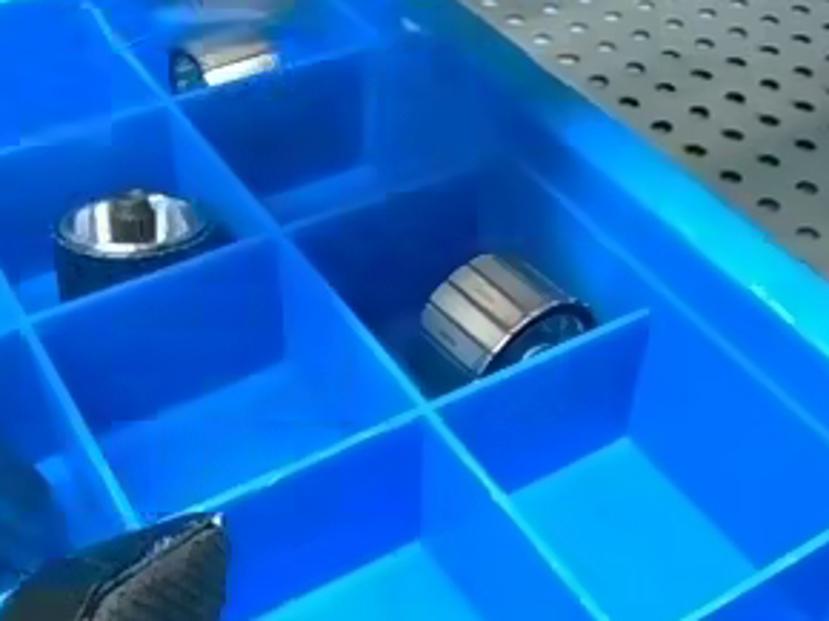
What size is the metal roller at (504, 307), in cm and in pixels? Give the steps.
Real span ~ 2.7 cm
Endpoints: (431, 344), (554, 283)
Span in pixels = sqrt((554 - 431)**2 + (344 - 283)**2) = 137 px
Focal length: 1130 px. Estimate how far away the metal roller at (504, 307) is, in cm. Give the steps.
Distance from the camera = focal length * real span / span in pixels = 1130 * 2.7 / 137 = 22.3 cm
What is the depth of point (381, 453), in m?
0.19
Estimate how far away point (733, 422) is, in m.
0.20
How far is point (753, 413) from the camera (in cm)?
19.9
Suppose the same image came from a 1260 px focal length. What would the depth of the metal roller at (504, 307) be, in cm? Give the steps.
Distance from the camera = focal length * real span / span in pixels = 1260 * 2.7 / 137 = 24.8 cm
